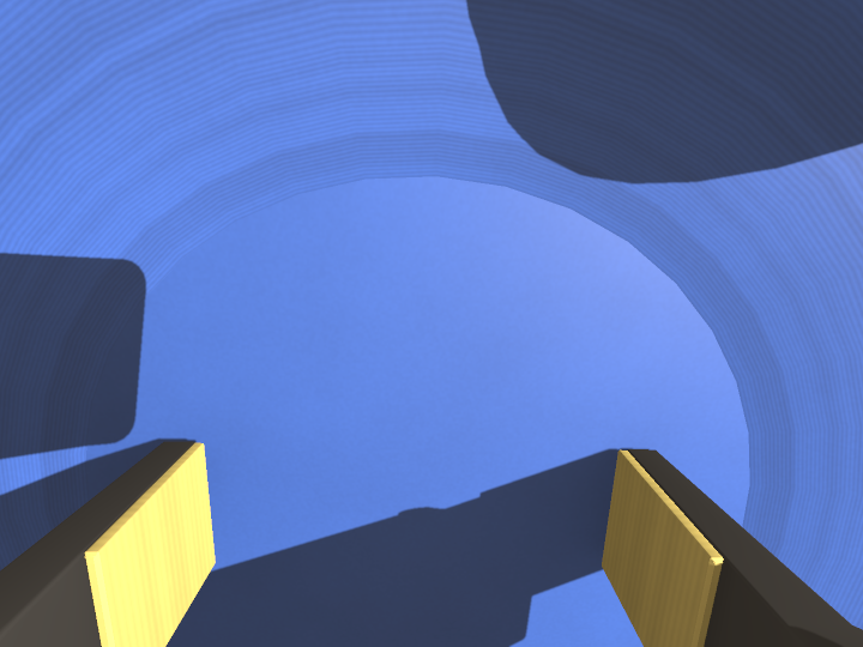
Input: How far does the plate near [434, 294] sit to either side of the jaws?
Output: 0.004 metres right
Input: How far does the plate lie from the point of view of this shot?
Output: 0.069 metres
